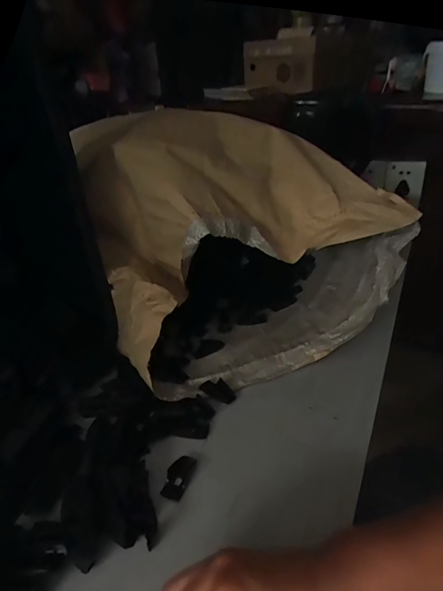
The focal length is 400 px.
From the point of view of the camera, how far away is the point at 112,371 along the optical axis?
18.87 inches

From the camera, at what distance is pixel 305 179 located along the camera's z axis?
50.1cm

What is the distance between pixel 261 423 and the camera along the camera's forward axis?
419 millimetres

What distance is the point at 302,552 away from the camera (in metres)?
0.261

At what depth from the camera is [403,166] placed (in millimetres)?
943

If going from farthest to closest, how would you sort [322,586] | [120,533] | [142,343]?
1. [142,343]
2. [120,533]
3. [322,586]

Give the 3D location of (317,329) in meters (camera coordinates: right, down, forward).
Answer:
(0.123, 0.043, 0.513)

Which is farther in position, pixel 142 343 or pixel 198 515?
pixel 142 343

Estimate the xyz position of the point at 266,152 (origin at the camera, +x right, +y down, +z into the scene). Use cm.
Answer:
(5.9, -18.7, 52.6)

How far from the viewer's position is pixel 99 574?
299mm

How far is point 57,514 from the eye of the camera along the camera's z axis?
0.328m

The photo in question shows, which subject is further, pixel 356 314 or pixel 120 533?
pixel 356 314

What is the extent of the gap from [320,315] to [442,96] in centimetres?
61.5

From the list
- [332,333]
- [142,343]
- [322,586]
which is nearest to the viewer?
[322,586]

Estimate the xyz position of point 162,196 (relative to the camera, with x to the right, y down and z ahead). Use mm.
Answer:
(-61, -103, 419)

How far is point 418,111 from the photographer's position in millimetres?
822

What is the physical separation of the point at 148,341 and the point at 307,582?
252 mm

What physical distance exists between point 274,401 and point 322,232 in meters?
0.202

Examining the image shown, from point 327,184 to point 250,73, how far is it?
862 millimetres

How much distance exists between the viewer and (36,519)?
0.329 meters

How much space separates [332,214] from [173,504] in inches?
13.89

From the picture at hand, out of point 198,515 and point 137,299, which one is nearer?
point 198,515

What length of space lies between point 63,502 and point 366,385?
30.9cm
